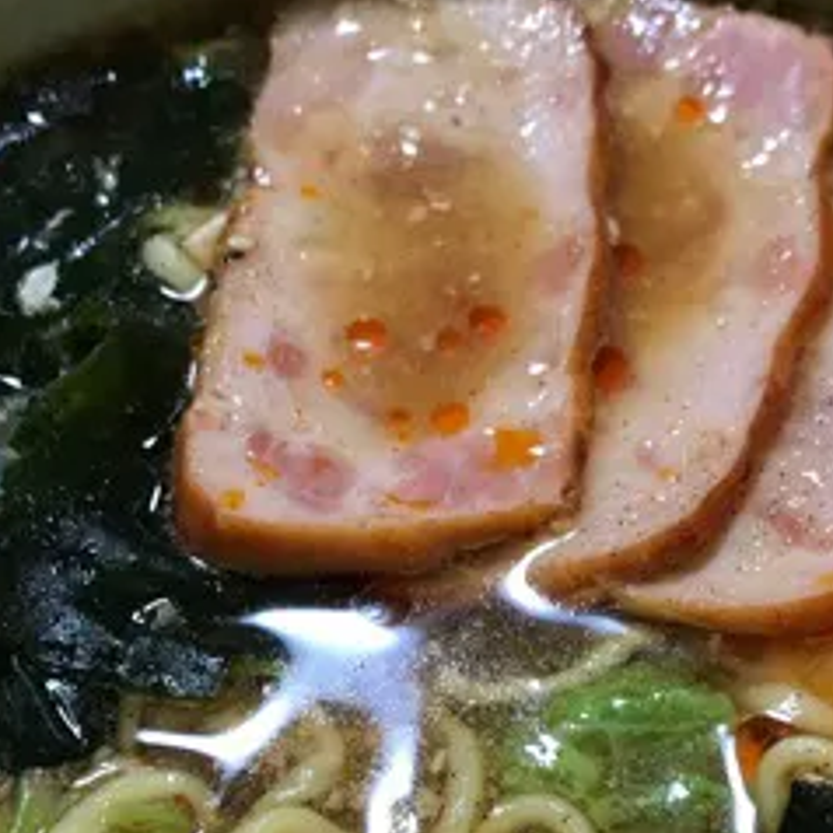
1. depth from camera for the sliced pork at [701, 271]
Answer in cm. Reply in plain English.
Looking through the camera, the sliced pork at [701, 271] is about 32.1 centimeters away.
